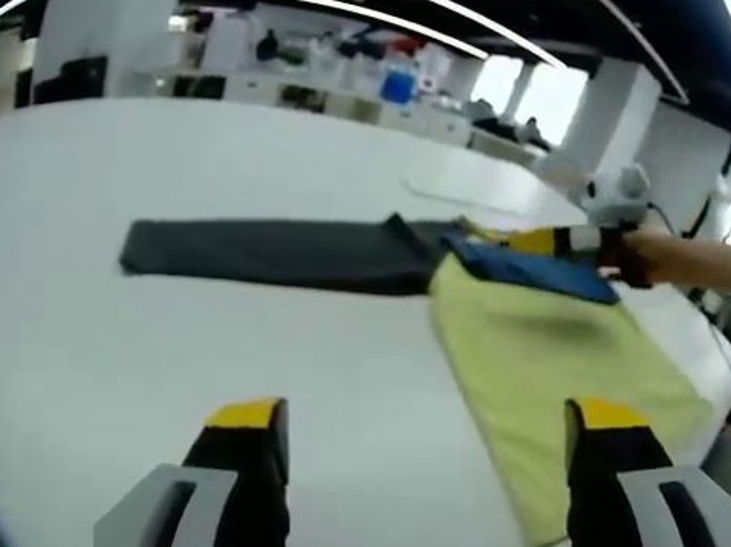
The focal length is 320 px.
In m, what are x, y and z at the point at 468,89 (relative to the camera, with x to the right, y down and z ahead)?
(1.949, -3.752, 5.579)

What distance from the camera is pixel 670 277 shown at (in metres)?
0.25

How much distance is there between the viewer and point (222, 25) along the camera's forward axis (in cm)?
152.6

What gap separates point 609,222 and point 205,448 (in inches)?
15.16

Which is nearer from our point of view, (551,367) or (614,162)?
(551,367)

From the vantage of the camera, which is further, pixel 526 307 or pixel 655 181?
pixel 655 181

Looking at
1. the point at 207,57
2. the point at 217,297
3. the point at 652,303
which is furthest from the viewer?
the point at 207,57

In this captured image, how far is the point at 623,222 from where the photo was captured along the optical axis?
0.27 m

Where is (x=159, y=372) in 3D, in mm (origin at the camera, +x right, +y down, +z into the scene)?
(-136, 62, 173)

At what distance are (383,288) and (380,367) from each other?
9.7 cm

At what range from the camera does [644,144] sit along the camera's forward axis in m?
3.28

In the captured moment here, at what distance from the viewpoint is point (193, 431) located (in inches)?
5.94

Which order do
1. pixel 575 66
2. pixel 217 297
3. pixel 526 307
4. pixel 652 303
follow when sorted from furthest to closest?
pixel 575 66, pixel 652 303, pixel 526 307, pixel 217 297

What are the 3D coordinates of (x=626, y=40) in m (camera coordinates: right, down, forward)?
(3.004, -2.918, 2.192)

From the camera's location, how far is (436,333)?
0.882 feet

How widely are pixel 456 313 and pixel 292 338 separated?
0.491 feet

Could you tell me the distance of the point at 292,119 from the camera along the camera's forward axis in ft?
2.69

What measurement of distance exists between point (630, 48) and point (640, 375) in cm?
461.2

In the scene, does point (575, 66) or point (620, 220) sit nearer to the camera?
point (620, 220)

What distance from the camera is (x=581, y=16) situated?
7.754ft

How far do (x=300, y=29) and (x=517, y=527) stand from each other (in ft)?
22.76

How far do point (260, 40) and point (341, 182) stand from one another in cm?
634.8

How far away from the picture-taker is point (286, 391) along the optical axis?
19.2cm
